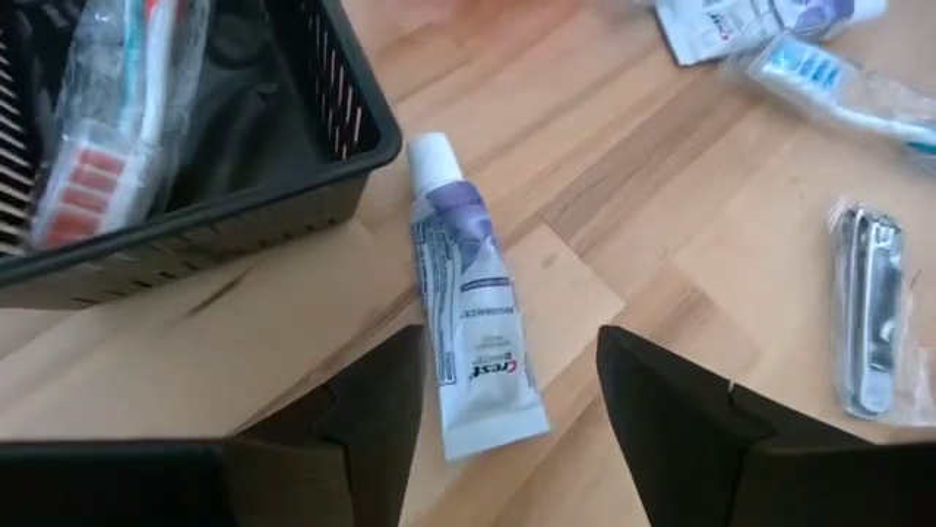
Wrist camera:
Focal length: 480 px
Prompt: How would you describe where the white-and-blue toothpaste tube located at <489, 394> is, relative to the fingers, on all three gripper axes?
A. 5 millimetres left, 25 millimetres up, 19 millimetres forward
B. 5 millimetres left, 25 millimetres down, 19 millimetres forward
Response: B

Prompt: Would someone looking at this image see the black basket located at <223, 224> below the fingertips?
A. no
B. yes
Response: A

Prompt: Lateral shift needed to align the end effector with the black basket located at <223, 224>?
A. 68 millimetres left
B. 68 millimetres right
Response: A

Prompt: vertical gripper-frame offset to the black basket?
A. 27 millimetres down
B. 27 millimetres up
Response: B

